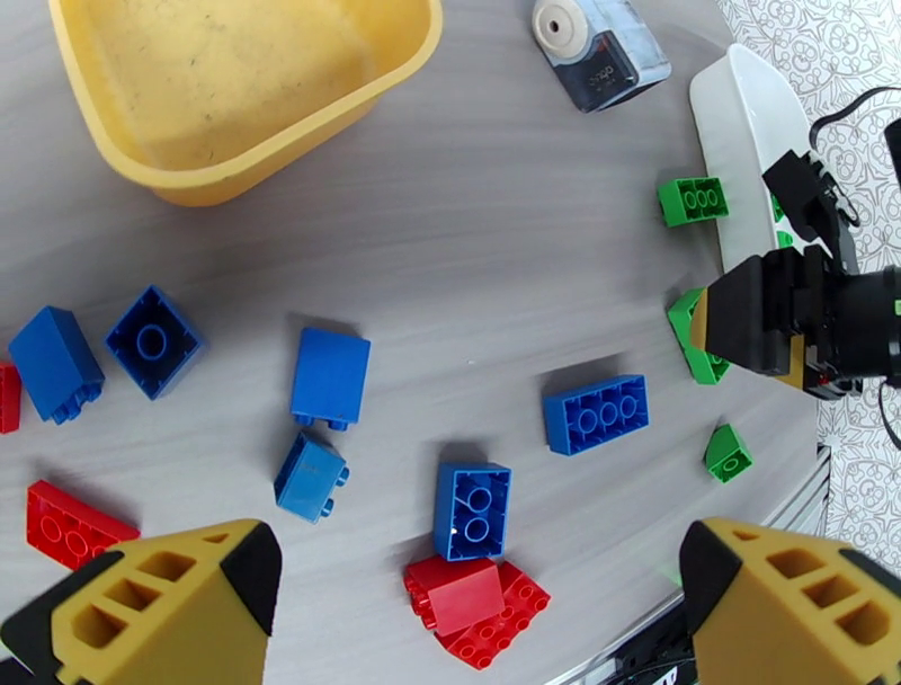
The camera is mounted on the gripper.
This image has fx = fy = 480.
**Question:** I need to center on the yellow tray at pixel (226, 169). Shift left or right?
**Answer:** Left.

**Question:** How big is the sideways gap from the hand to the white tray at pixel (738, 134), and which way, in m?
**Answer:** 0.212 m to the right.

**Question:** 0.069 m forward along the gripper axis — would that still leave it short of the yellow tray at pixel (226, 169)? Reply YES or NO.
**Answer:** YES.

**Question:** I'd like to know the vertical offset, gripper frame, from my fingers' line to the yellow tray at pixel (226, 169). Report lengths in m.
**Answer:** 0.069 m up.

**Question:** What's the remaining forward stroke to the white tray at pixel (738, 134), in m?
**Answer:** 0.276 m.

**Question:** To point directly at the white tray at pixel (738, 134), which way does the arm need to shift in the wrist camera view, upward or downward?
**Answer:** Up.

